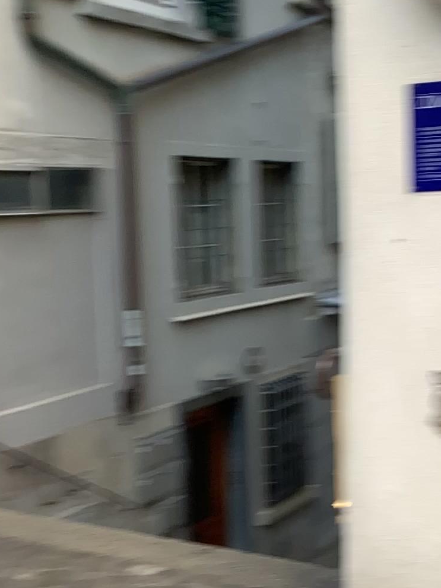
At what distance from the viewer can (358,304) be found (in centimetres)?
259

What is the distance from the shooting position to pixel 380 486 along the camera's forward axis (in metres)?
2.59

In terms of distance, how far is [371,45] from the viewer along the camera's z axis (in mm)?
2498

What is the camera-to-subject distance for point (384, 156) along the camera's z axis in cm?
251

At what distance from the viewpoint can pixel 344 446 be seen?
2.66 m
